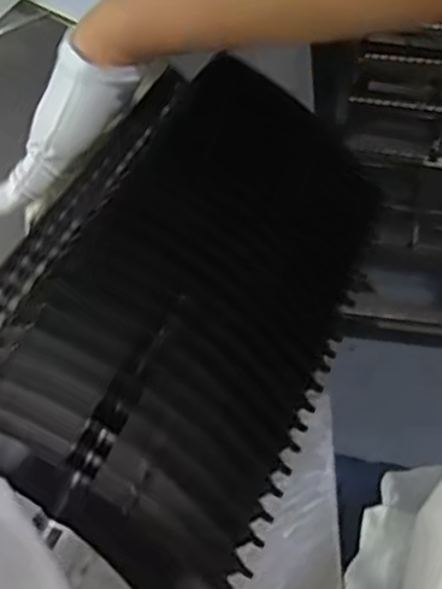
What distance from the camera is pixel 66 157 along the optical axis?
458mm

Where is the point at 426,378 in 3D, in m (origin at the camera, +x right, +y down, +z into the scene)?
(0.394, 0.152, 1.526)

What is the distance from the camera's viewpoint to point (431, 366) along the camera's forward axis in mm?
1517

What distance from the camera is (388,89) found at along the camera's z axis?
4.007ft

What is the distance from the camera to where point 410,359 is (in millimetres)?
1515

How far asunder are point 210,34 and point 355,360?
1.152 metres

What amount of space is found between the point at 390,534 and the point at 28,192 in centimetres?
29.6

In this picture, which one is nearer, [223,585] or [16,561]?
[16,561]

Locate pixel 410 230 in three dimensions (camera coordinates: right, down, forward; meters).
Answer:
(0.317, -0.110, 1.293)

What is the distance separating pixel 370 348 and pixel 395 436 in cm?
18.2

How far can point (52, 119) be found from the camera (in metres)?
0.450

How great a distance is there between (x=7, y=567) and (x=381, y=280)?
50.18 inches

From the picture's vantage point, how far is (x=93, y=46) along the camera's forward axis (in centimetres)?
43.5

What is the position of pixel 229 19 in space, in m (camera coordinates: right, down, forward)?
(0.005, -0.156, 0.421)

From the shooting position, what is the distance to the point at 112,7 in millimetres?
418

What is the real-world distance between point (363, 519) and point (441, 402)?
3.510ft

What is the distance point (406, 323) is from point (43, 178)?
1.087 m

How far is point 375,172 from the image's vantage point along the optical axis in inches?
47.88

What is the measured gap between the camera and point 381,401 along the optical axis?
1536 millimetres
